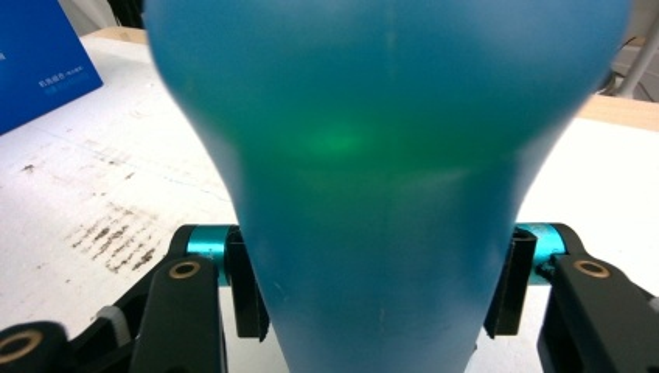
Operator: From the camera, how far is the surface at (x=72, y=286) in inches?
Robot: Somewhere near 7.8 inches.
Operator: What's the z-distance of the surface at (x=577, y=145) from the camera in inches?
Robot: I'd say 10.0 inches.
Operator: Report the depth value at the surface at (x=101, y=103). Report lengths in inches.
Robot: Maybe 14.7 inches.
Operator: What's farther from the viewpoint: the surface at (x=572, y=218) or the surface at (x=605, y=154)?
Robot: The surface at (x=605, y=154) is further.
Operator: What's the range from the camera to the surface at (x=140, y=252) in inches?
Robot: 8.4 inches from the camera.
